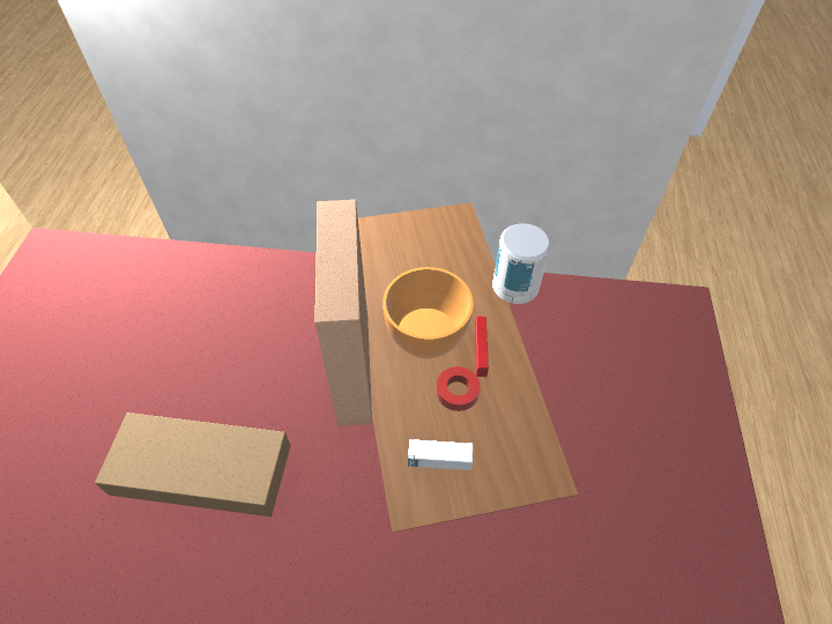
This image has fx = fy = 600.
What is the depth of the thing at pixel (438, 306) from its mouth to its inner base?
8cm
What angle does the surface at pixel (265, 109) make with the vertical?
0°
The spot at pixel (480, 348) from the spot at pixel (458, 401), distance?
9cm
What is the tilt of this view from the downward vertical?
36°
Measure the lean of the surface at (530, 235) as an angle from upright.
90°
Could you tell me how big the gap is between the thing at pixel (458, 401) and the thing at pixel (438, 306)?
2cm
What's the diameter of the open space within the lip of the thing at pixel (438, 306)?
12cm
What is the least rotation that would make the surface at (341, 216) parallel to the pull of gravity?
90°
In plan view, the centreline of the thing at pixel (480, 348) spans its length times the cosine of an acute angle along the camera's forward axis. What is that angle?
1°
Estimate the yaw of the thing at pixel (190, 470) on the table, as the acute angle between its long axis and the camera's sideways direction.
7°
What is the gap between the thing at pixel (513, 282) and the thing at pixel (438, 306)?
7cm
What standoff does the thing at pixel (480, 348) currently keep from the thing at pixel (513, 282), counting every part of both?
6cm
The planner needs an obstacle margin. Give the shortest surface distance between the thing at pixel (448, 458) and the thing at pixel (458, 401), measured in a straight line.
6cm
